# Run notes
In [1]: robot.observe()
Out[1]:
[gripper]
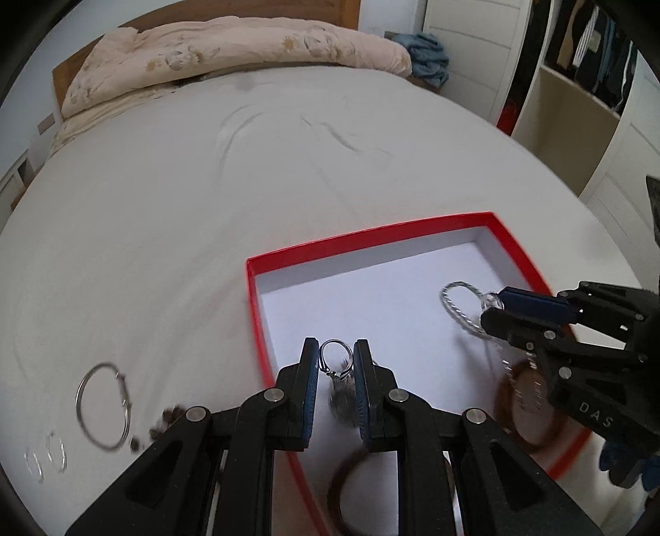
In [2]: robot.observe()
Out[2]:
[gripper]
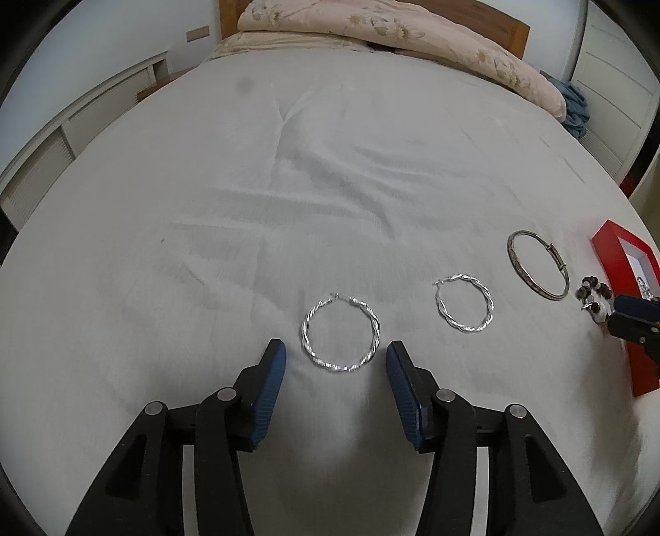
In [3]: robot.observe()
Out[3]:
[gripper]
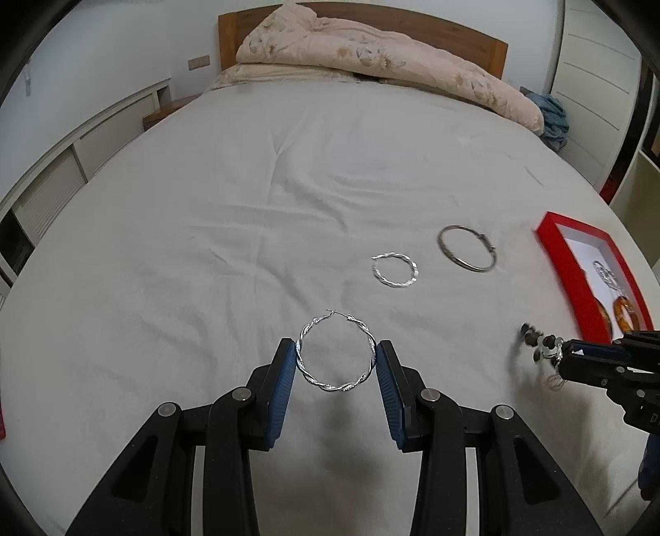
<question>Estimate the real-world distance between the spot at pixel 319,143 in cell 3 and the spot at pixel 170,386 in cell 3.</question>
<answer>15.5 inches</answer>
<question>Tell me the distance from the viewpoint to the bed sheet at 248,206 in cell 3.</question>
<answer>10.4 inches</answer>
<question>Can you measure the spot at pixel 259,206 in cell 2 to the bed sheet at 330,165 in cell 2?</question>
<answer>2.9 inches</answer>
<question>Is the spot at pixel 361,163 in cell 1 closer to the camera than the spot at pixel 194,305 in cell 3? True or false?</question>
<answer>false</answer>
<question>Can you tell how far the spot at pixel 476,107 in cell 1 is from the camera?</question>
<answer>39.9 inches</answer>
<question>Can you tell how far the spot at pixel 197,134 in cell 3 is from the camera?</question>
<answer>17.7 inches</answer>
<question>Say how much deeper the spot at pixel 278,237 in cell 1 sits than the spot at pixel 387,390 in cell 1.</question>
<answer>4.7 inches</answer>
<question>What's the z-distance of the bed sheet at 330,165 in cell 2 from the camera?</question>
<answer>7.8 inches</answer>
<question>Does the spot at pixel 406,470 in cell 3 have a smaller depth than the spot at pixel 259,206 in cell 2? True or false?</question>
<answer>true</answer>
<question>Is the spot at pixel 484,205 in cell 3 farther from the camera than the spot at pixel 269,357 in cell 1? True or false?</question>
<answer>true</answer>
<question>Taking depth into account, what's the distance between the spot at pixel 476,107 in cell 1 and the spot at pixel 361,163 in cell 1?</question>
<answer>52.8 inches</answer>
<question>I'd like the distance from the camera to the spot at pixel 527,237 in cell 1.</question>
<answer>9.3 inches</answer>
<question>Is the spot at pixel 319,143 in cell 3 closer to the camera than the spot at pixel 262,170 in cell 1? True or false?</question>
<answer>false</answer>
